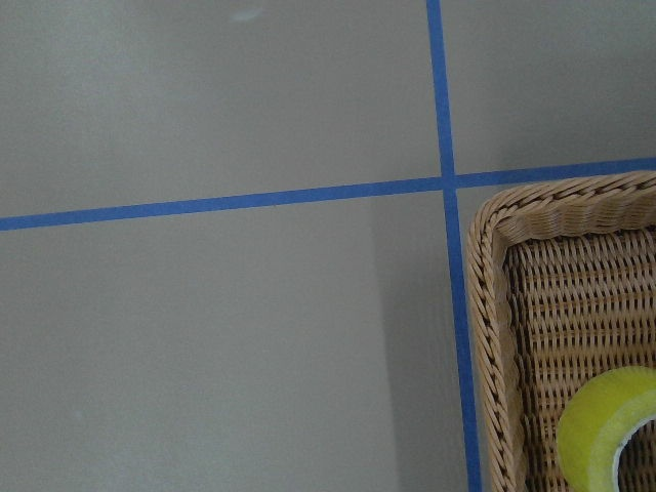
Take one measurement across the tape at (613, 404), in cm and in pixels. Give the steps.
Real size ≈ 5.2 cm
Edges: (558, 429), (638, 429)
Size in the image = 638 − 558 = 80 px
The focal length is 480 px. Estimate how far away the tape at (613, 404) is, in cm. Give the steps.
Depth = focal length × real size ÷ size in the image = 480 × 5.2 ÷ 80 = 31.2 cm
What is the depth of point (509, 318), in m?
0.343
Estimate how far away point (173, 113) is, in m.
0.379
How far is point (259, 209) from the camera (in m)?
0.374
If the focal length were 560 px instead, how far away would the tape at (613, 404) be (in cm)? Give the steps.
Depth = focal length × real size ÷ size in the image = 560 × 5.2 ÷ 80 = 36.4 cm
